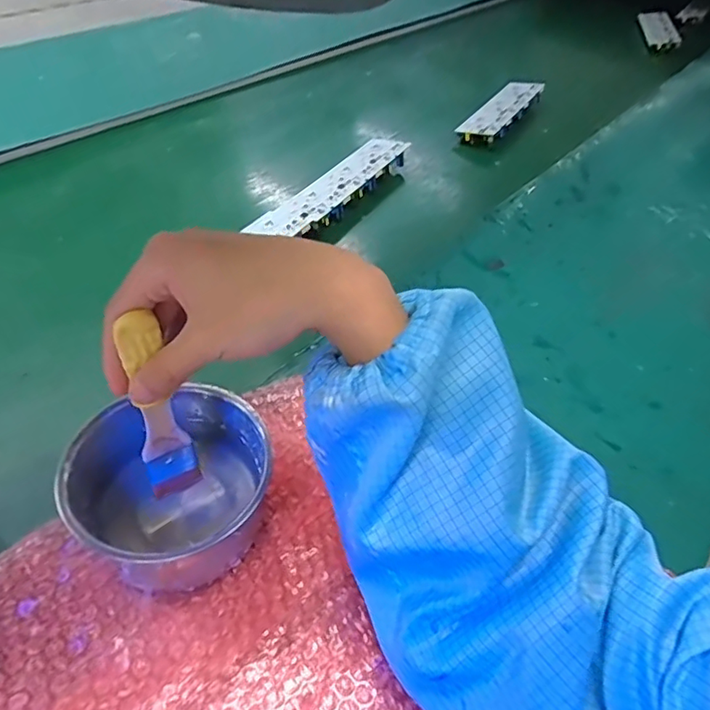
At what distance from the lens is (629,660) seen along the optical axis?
25.7 cm

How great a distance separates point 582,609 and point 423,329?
146mm

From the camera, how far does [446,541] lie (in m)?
0.260

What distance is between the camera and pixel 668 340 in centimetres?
55.3

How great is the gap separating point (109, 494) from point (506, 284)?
0.442 metres

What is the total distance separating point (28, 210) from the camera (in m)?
0.644

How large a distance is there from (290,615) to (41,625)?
14.4 cm

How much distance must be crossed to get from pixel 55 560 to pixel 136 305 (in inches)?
7.30

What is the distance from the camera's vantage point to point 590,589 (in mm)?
262

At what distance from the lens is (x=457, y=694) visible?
27.9 cm

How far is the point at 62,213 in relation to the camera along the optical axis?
25.50 inches

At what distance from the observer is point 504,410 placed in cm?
26.9

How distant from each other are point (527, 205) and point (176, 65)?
75.4 centimetres

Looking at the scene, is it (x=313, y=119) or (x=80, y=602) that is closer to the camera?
(x=80, y=602)

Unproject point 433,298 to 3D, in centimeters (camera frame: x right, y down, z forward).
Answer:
(3.8, -2.7, 26.5)

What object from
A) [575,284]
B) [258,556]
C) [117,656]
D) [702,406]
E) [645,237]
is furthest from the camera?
[645,237]

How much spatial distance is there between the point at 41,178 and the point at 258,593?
1.971 ft

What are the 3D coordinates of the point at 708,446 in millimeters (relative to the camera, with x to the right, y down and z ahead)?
(304, 79, 474)

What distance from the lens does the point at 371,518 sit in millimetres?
279

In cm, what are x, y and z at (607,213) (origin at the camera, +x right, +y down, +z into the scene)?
(33.5, -18.8, 73.4)

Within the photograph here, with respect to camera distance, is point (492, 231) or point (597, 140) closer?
point (492, 231)

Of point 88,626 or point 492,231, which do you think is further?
point 492,231

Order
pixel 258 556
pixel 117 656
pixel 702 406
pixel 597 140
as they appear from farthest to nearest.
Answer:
pixel 597 140 → pixel 702 406 → pixel 258 556 → pixel 117 656
